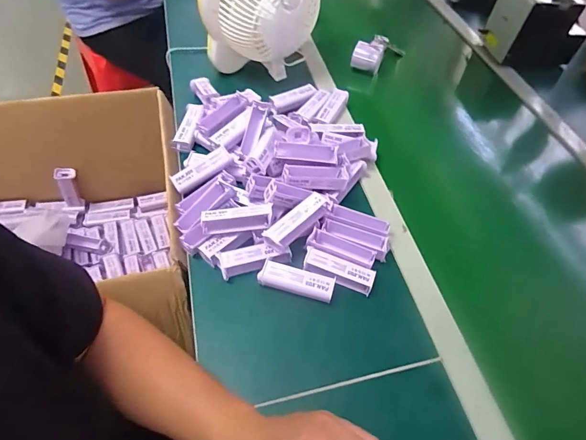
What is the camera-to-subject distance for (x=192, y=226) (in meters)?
0.55

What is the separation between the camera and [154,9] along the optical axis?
1.23 m

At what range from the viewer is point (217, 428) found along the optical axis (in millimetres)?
346

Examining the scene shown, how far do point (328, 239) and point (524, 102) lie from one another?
0.63m

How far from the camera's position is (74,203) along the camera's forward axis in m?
0.90

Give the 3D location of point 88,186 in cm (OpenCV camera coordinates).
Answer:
(-47.6, -7.9, 88.3)

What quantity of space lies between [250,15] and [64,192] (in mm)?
582

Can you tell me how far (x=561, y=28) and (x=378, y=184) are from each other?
0.60 m

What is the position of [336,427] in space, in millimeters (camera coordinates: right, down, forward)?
(37, 179, 322)

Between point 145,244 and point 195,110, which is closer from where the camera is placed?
point 195,110

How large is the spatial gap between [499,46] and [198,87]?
70.8 centimetres

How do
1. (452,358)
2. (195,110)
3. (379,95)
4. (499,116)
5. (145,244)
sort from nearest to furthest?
(452,358) < (195,110) < (145,244) < (499,116) < (379,95)

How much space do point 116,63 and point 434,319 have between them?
1.34m

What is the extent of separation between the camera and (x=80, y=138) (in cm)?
79.3

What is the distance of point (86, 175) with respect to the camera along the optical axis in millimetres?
849

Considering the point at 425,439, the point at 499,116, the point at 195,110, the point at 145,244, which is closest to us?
the point at 425,439

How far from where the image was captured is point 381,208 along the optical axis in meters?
0.63

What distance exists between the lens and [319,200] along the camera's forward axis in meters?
0.54

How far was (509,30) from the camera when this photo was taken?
85.7 centimetres

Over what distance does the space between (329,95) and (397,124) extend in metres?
0.64

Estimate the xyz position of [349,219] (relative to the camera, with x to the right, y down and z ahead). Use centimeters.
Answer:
(8.6, -0.2, 56.5)

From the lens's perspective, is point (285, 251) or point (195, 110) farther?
point (195, 110)
